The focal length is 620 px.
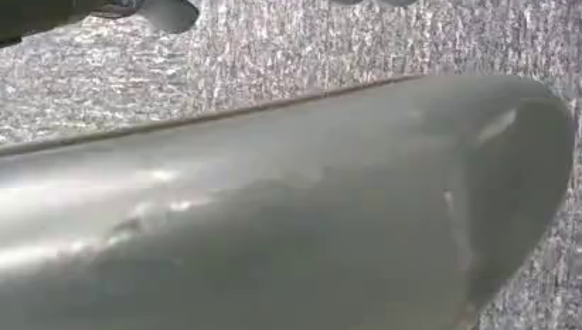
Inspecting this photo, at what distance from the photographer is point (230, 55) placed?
0.830 metres

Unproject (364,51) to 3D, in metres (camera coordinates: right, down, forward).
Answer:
(0.086, -0.133, 0.725)

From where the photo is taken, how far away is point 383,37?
2.337 ft

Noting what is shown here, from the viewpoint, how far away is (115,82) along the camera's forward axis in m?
0.943

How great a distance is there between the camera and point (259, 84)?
0.803 m

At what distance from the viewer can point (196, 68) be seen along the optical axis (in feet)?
2.822

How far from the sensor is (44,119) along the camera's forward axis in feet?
3.398

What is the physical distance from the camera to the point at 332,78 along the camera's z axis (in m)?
0.747

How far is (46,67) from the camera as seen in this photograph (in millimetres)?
1039

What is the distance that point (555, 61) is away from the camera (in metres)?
0.614
